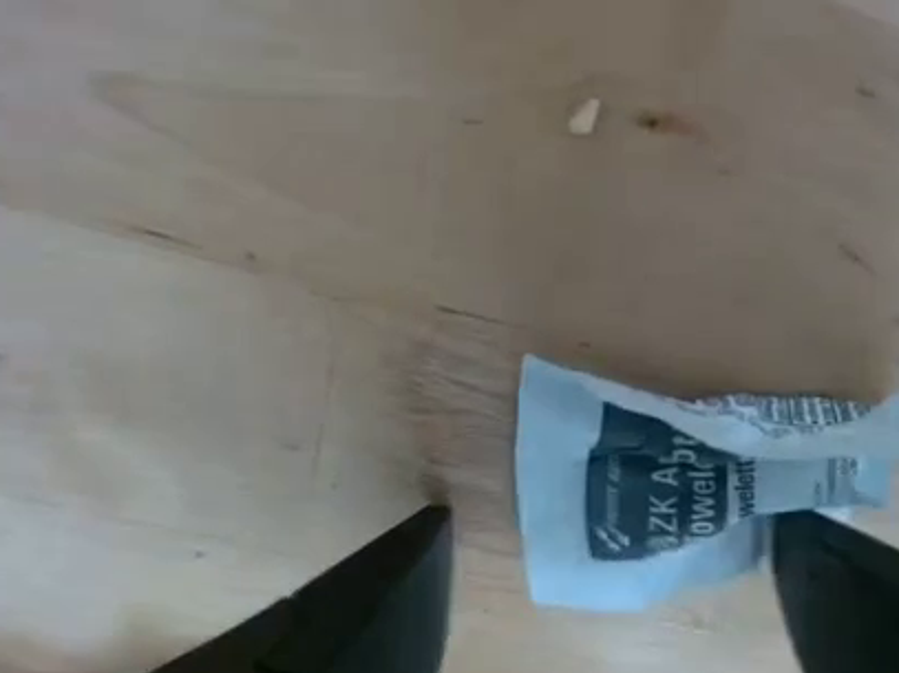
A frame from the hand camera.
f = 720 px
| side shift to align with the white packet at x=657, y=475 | 0.5 centimeters right. |
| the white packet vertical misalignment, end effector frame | 1.5 centimeters up. |
